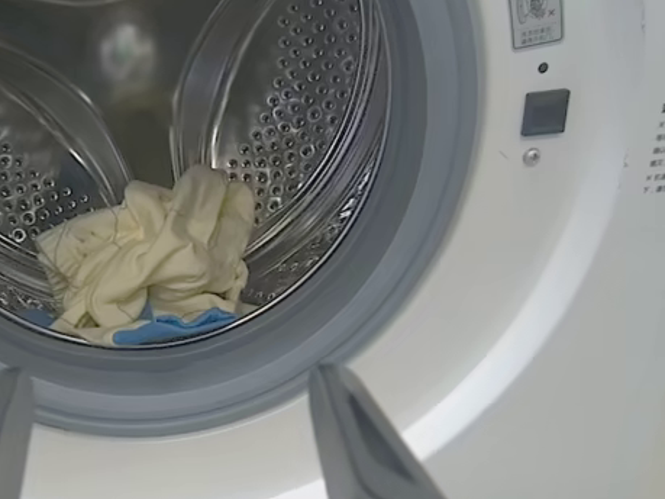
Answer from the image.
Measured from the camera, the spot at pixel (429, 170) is 382 mm away.
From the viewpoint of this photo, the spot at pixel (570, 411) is 462 mm away.
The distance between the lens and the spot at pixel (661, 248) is 423 mm.
